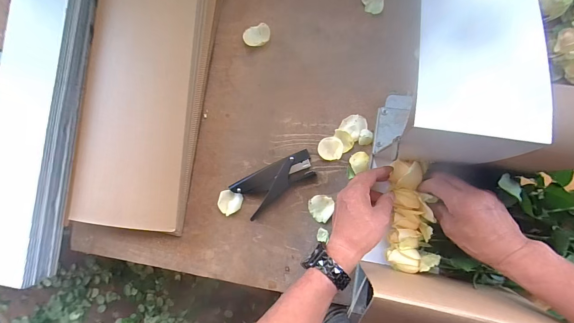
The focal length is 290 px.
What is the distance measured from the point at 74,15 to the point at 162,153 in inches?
12.65

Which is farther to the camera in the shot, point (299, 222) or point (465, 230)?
point (299, 222)

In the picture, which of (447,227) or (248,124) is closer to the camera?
(447,227)

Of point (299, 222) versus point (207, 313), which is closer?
point (299, 222)

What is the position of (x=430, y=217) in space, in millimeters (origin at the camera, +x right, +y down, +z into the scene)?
(203, 80, 409)

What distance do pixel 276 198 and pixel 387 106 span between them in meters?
0.244

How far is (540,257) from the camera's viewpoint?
32.4 centimetres

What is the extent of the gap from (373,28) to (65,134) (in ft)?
2.007

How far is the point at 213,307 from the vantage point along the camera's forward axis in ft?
4.091

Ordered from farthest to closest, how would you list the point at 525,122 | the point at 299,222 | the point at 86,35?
the point at 86,35 > the point at 299,222 > the point at 525,122

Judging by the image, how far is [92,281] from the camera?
51.35 inches

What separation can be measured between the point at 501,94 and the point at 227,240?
45.9cm

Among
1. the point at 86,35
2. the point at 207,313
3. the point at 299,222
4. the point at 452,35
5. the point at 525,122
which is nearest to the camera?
the point at 525,122

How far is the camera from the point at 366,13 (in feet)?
1.693

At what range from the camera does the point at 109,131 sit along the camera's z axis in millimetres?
531

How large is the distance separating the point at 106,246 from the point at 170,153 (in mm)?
237

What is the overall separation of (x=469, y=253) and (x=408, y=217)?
0.085 meters

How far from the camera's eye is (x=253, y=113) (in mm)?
538

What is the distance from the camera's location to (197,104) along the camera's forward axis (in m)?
0.537

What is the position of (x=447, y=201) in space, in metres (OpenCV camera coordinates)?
(0.208, 0.052, 0.374)

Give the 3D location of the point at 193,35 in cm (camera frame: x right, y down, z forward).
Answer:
(-16.9, -22.7, 51.8)

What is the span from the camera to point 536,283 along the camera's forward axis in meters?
0.314

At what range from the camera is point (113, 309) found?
128.6 centimetres
